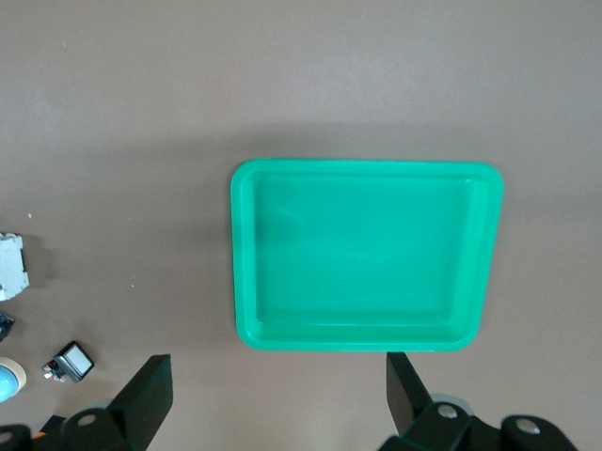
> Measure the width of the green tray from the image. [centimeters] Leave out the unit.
32.9
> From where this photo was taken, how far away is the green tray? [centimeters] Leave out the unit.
49.0
